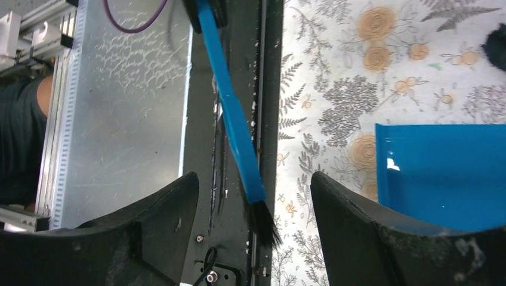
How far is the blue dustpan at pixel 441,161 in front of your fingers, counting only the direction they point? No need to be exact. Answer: about 65 mm
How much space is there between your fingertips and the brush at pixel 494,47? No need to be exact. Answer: about 255 mm
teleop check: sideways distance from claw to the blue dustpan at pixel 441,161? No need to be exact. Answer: right by 180 mm
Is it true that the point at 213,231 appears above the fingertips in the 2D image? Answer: no
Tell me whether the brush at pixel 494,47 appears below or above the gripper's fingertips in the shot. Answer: above
